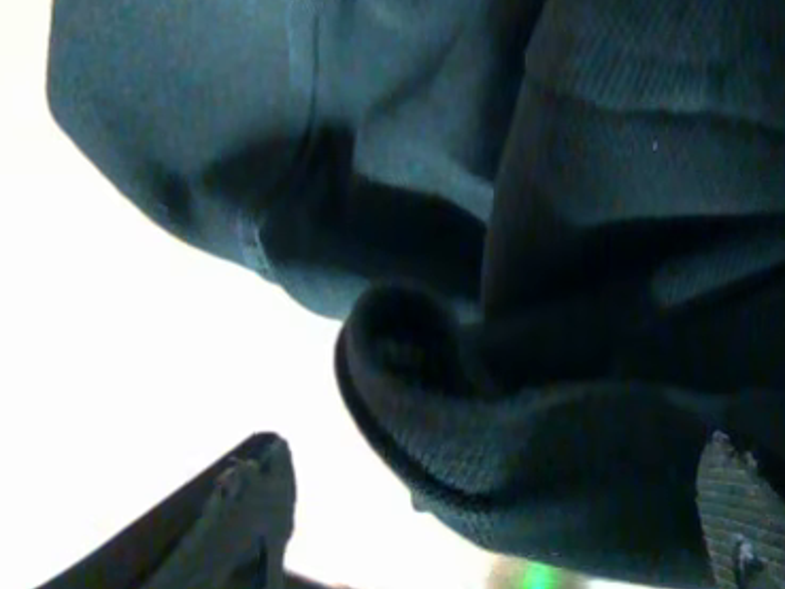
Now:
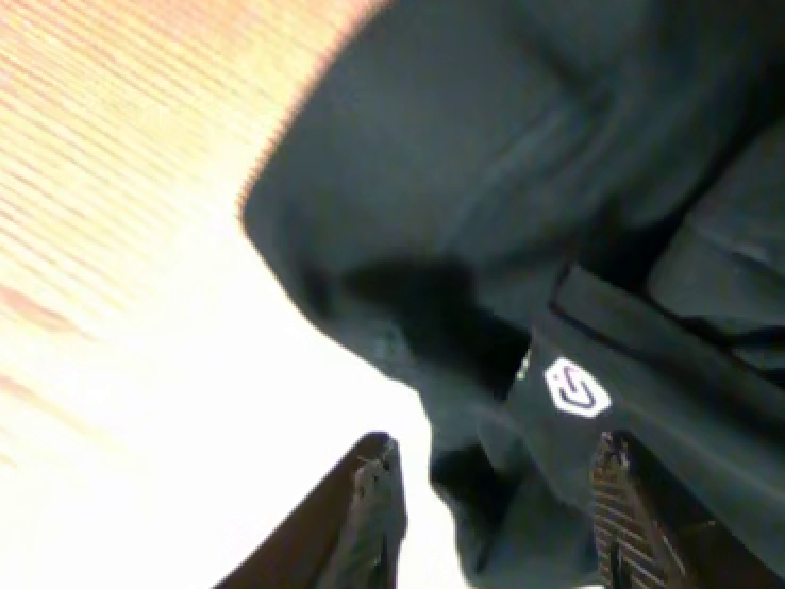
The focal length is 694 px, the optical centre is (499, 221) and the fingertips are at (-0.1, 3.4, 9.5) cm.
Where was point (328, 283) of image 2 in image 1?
[186, 187]
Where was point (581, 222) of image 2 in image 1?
[445, 42]
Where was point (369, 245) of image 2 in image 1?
[221, 126]
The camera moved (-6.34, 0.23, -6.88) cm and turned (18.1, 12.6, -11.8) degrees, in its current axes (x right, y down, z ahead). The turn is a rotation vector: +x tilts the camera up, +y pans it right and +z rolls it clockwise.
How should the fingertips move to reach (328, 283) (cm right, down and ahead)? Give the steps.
In image 1: (186, 187)
Lens distortion: small
With the camera's turn undone = (186, 187) rotated by (-18.1, -12.6, 11.8) degrees = (-39, 328)
Parallax in x = -39 - 328 = -367 px
Pixels from centre = -39 - 499 = -538 px
Depth = (focal length * move right - pixels from centre * move ahead) / parallax = (694 * (-6.34) - (-538) * (-6.88)) / (-367) = (-4399.96 - 3701.44) / (-367) = -8101.4 / (-367) = 22.1 cm
Right of the camera = (x - centre x) * depth / focal length = (328 - 499) * 22.1 / 694 = -5.4 cm
Down from the camera = (y - centre y) * depth / focal length = (283 - 221) * 22.1 / 694 = 2.0 cm
From the fingertips = (right, down, depth) - fingertips = (-5.4, 2.0, 22.1) - (-0.1, 3.4, 9.5) = (-5.3, -1.4, 12.6) cm
Would closing now pinch that exact spot? no
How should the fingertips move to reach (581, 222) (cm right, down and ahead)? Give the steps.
In image 1: (445, 42)
Lens distortion: small
With the camera's turn undone = (445, 42) rotated by (-18.1, -12.6, 11.8) degrees = (307, 239)
Parallax in x = 307 - 581 = -274 px
Pixels from centre = 307 - 499 = -192 px
Depth = (focal length * move right - pixels from centre * move ahead) / parallax = (694 * (-6.34) - (-192) * (-6.88)) / (-274) = (-4399.96 - 1320.96) / (-274) = -5720.92 / (-274) = 20.9 cm
Right of the camera = (x - centre x) * depth / focal length = (581 - 499) * 20.9 / 694 = 2.5 cm
Down from the camera = (y - centre y) * depth / focal length = (222 - 221) * 20.9 / 694 = 0.0 cm
From the fingertips = (right, down, depth) - fingertips = (2.5, 0.0, 20.9) - (-0.1, 3.4, 9.5) = (2.6, -3.4, 11.4) cm
Would closing now pinch that exact spot? no
